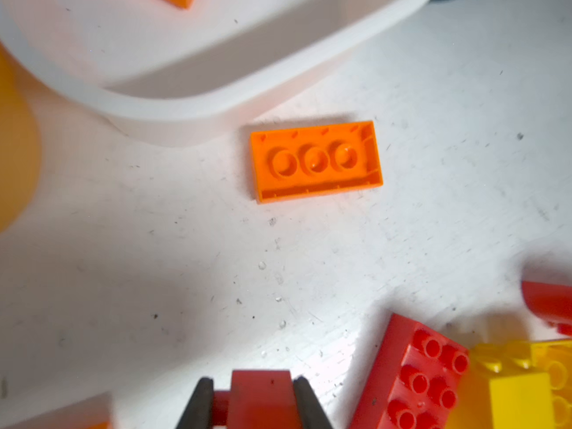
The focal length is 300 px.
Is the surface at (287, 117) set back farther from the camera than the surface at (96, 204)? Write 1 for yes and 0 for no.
1
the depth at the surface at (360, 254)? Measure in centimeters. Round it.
16 cm
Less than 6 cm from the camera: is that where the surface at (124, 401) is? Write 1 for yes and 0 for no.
0
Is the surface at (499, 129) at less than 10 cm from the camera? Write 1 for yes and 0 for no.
0
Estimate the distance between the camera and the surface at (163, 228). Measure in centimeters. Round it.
14 cm
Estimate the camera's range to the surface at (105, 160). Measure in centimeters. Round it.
13 cm
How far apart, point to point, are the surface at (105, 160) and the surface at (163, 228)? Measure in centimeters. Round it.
4 cm
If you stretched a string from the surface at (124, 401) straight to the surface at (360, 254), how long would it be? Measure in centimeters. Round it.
13 cm
